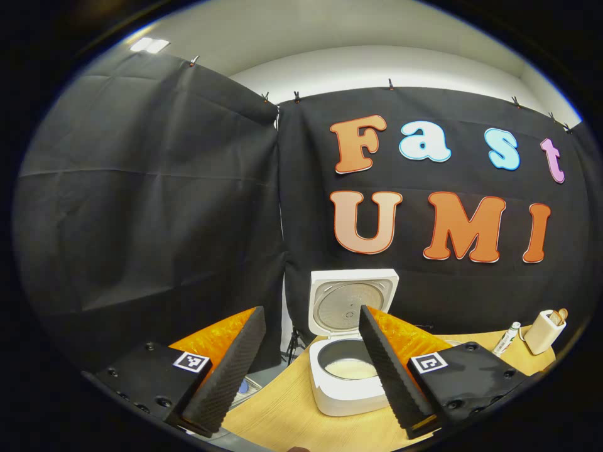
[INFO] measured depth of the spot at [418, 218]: 69.2 cm
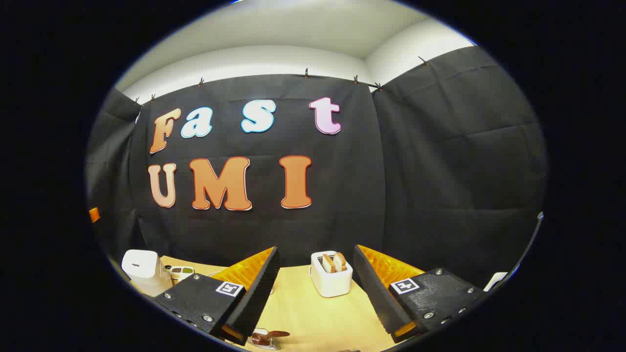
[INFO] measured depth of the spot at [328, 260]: 46.9 cm
